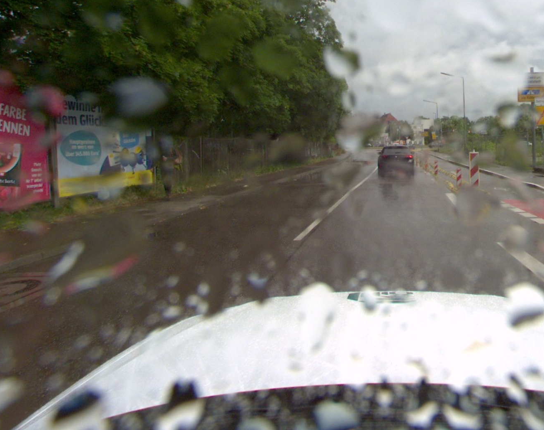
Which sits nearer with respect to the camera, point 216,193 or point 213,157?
point 216,193

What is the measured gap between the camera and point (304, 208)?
1002 cm

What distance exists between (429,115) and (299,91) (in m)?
48.4

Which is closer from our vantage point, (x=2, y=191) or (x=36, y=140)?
(x=2, y=191)

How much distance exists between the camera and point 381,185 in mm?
18211

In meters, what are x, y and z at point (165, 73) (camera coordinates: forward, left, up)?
(9.78, 2.39, 3.25)

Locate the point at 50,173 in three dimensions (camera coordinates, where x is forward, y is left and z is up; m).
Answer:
(10.93, 4.93, 1.07)

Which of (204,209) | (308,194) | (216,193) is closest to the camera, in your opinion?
(204,209)

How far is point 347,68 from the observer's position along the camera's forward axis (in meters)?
41.1

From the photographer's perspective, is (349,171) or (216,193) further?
(349,171)

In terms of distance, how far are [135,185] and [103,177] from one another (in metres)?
1.32

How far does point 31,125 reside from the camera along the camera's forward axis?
34.2 ft

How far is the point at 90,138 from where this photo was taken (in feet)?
39.3

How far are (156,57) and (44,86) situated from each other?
2.19 meters

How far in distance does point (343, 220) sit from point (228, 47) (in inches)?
326

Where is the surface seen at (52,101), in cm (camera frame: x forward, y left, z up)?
(1091, 505, 276)

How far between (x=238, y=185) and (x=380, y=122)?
6902mm

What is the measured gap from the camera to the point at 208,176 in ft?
55.0

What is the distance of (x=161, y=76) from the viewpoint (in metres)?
9.74

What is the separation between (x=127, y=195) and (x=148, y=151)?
5.93ft

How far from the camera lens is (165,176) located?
1307 cm

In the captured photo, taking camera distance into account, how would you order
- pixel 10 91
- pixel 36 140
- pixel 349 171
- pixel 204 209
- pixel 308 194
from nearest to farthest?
pixel 10 91
pixel 36 140
pixel 204 209
pixel 308 194
pixel 349 171

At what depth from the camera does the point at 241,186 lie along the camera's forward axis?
1714 centimetres
